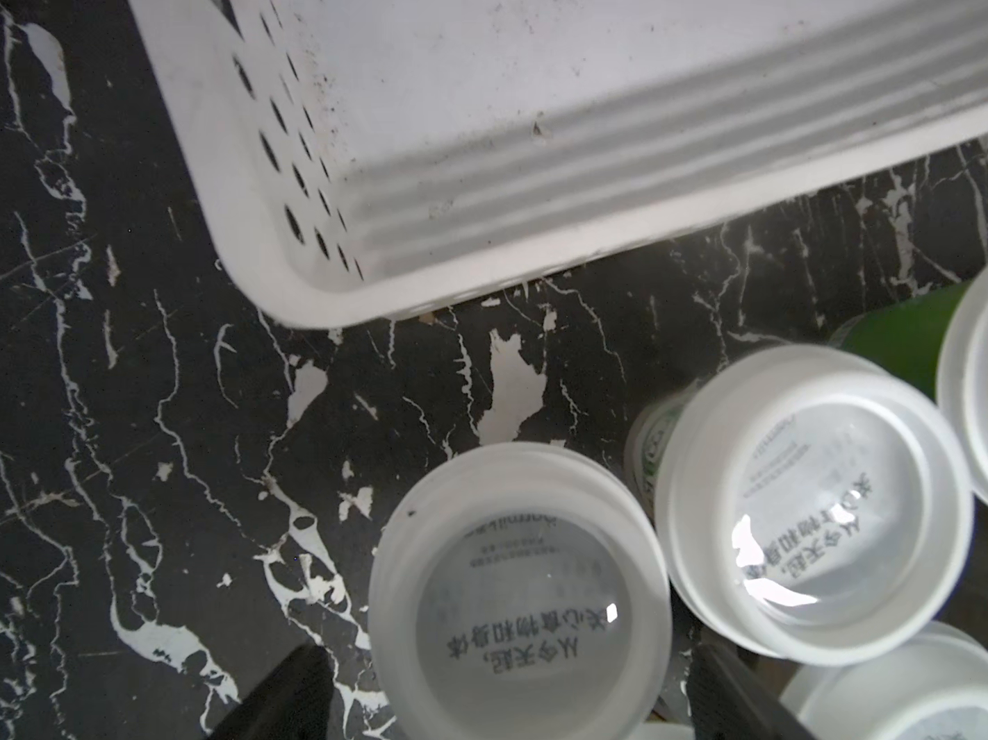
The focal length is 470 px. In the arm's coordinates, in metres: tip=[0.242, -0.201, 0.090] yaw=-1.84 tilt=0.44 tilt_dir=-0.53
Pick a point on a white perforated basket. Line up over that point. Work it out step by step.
White perforated basket: pixel (428, 151)
Where the gripper would land: (490, 543)
Offset right in the image ~ -0.020 m
Offset up in the image ~ 0.127 m
Image right, in the arm's axes = (cos(yaw), sin(yaw)) = (cos(-1.84), sin(-1.84)) = (-0.266, -0.964)
Image up, in the arm's axes = (-sin(yaw), cos(yaw)) = (0.964, -0.266)
Move = offset right * image right + offset up * image up = -0.020 * (-0.266, -0.964) + 0.127 * (0.964, -0.266) = (0.128, -0.015) m
Target = tip + move = (0.242, -0.201) + (0.128, -0.015) = (0.370, -0.216) m
Distance to move = sqrt(0.128**2 + (-0.015)**2) = 0.129 m
Already lined up (within 0.02 m)? 0.129 >= 0.02, so no
